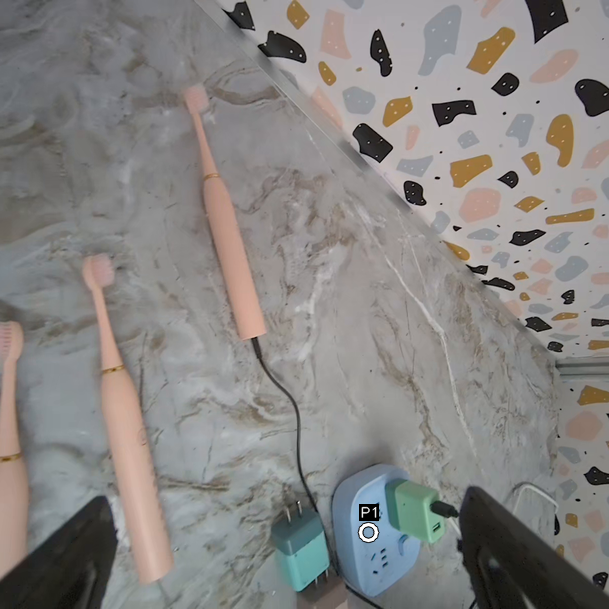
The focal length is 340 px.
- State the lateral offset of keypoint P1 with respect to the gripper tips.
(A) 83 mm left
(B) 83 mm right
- (B)
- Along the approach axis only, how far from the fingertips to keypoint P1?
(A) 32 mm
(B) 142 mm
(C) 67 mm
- (B)
